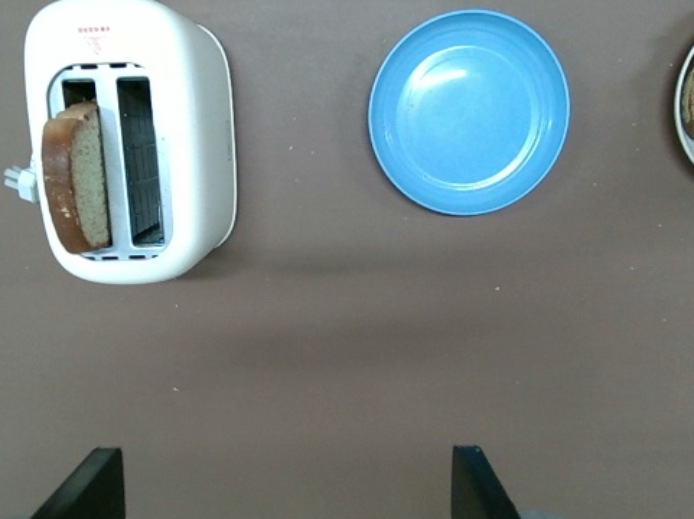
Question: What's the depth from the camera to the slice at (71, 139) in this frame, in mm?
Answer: That's 376 millimeters.

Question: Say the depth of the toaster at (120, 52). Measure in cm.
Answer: That's 40.6 centimeters.

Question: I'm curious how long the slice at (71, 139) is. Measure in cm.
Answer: I'd guess 10.1 centimeters.

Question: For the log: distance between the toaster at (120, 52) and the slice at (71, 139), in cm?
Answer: Roughly 7.9 centimeters.

